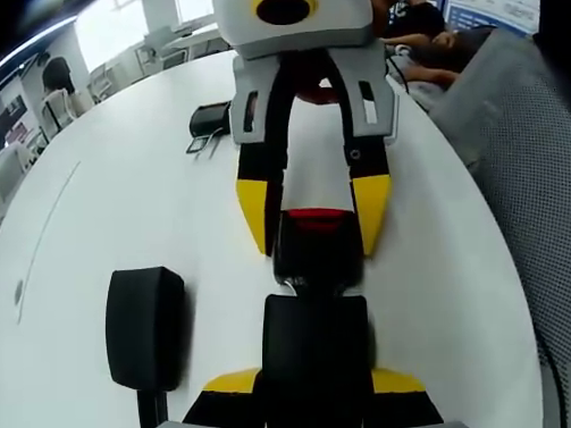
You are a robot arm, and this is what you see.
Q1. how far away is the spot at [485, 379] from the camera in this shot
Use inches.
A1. Maybe 3.3 inches.

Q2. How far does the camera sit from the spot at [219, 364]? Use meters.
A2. Roughly 0.115 meters.

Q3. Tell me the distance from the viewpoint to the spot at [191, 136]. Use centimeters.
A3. It's roughly 26.4 centimeters from the lens.

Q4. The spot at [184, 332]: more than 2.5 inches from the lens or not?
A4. yes

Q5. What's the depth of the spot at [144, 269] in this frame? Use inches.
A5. 4.9 inches, roughly.

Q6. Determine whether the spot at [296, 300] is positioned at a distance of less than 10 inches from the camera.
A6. yes

